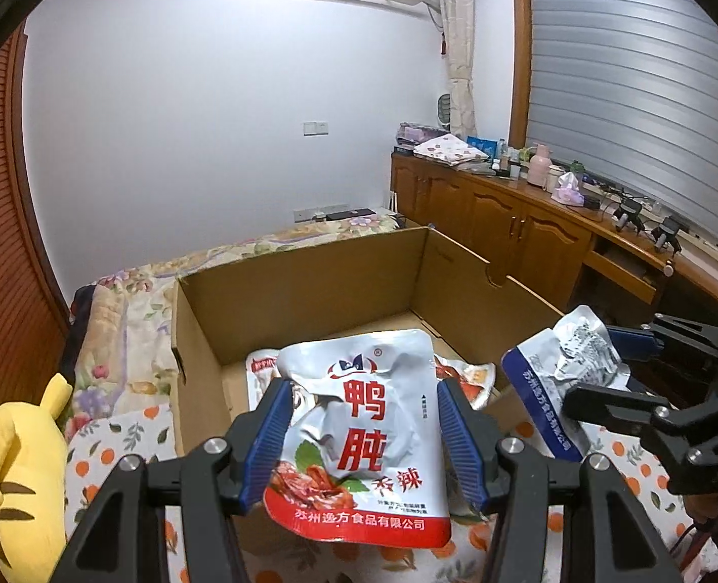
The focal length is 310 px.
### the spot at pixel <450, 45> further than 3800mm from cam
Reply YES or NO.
NO.

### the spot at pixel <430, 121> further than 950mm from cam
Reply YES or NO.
YES.

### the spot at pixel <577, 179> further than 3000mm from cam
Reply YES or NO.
NO.

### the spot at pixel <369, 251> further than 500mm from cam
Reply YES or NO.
NO.

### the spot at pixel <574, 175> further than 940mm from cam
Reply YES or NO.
YES.

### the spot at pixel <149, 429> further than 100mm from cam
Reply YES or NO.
YES.

